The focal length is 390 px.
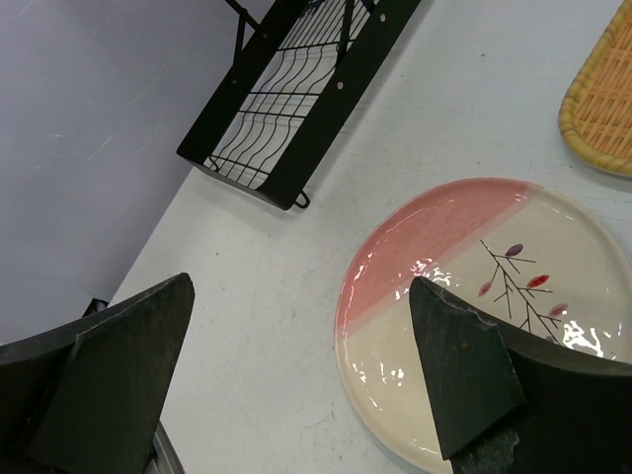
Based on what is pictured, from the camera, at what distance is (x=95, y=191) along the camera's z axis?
705 mm

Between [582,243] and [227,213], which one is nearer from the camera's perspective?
[582,243]

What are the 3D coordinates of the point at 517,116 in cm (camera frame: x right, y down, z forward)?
(17.6, -11.1, 33.5)

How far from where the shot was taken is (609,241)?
8.88 inches

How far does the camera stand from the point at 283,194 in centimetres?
44.1

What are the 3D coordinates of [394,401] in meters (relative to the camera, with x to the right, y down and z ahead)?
(0.057, 0.115, 0.279)

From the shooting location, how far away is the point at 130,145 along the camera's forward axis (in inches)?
28.22

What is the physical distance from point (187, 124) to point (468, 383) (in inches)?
30.69

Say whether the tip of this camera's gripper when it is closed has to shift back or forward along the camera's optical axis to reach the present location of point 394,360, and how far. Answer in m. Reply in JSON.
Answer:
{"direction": "forward", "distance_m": 0.143}

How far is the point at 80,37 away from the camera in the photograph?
62.4cm

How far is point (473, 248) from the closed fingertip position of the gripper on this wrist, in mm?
185

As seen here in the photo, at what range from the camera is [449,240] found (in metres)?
0.30

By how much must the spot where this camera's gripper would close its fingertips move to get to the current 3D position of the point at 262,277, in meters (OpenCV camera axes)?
(-0.059, 0.026, 0.320)

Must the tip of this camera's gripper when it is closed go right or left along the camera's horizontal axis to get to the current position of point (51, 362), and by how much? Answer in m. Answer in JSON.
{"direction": "left", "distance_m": 0.043}

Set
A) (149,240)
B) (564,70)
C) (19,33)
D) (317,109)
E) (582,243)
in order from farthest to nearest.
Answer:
(149,240)
(19,33)
(317,109)
(564,70)
(582,243)

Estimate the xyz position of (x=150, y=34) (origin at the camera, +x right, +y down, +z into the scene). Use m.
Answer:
(-0.295, -0.371, 0.680)

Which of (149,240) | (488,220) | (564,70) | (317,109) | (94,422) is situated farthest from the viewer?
(149,240)

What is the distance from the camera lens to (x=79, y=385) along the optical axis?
8.0 centimetres

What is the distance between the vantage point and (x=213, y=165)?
2.133 ft

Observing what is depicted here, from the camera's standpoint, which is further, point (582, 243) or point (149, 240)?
point (149, 240)

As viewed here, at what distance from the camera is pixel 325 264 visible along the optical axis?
41.1 centimetres

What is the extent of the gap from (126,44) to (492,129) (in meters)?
0.63

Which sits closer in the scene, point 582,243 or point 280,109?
point 582,243

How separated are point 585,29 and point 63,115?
2.386 feet

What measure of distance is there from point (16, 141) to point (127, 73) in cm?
21.2

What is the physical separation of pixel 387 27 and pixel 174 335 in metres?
0.45

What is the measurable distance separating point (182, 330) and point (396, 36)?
1.482 ft
